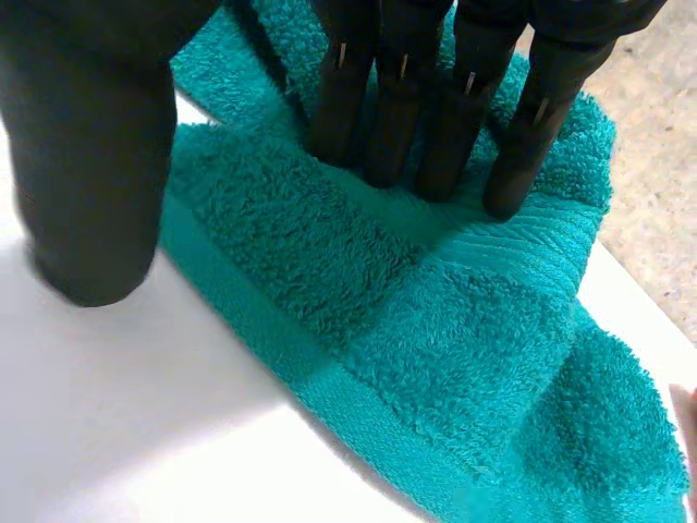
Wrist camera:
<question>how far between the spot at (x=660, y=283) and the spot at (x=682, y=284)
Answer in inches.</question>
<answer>~0.9 in</answer>
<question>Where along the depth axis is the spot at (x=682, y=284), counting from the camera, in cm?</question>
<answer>Close to 52.5 cm.</answer>
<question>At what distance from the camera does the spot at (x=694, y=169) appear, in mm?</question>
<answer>That's 497 mm.</answer>
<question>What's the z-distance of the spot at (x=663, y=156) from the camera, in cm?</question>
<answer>It's 51.0 cm away.</answer>
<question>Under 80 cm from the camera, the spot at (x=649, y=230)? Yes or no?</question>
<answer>Yes.</answer>
